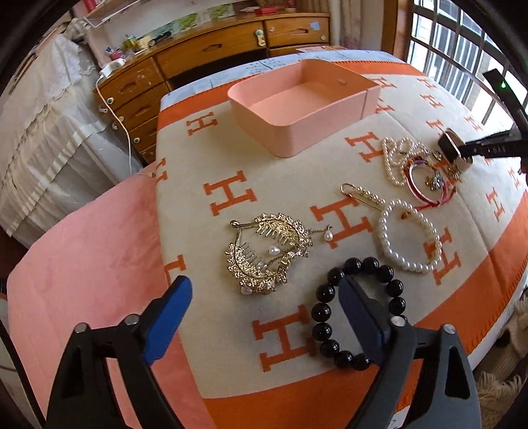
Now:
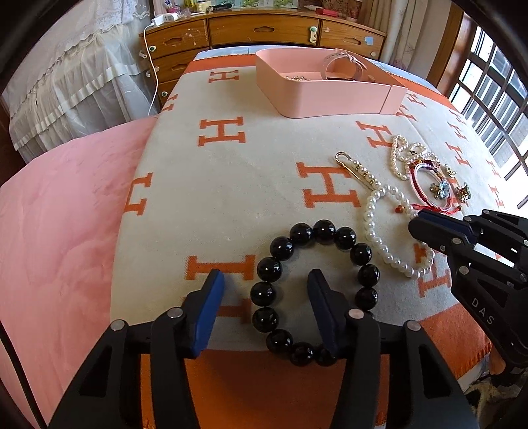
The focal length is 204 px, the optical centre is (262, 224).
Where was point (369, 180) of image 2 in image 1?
[375, 201]
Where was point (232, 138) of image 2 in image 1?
[242, 198]
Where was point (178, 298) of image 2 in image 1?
[256, 357]
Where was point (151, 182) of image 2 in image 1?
[185, 265]
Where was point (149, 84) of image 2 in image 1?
[119, 135]
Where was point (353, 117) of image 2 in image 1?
[340, 134]
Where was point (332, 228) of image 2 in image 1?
[358, 263]
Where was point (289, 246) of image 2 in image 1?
[331, 290]
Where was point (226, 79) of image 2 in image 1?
[205, 127]
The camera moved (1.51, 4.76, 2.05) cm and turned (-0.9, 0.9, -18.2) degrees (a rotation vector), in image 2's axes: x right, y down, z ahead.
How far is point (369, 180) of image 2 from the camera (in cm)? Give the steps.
Same point in image 1: (375, 201)
Lens distortion: too large to triangulate
Depth by eye: about 15.4 cm
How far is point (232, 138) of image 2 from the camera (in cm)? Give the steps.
Same point in image 1: (242, 198)
Lens distortion: too large to triangulate
Depth by eye: about 17.9 cm
